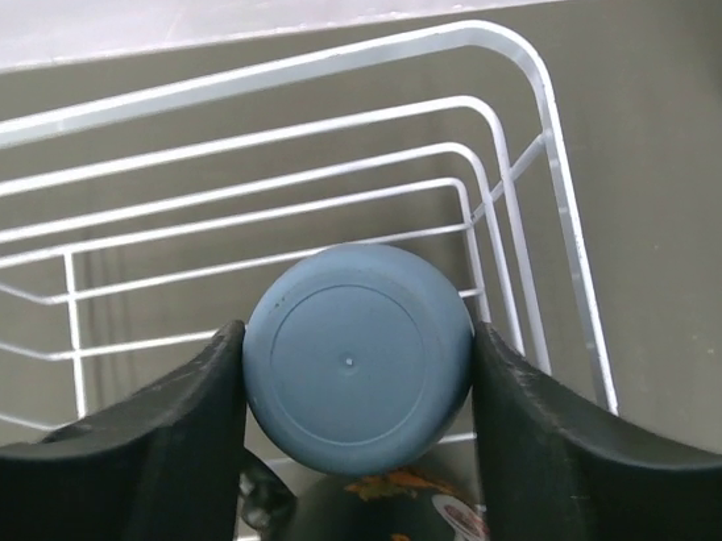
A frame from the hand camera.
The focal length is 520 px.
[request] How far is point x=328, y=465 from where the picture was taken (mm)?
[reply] 120 millimetres
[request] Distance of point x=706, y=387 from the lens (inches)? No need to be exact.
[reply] 9 inches
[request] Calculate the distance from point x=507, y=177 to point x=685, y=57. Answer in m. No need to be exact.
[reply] 0.14 metres
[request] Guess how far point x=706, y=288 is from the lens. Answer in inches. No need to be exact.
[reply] 9 inches
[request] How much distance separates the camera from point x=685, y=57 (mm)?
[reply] 235 millimetres
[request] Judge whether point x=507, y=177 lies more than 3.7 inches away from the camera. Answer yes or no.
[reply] yes
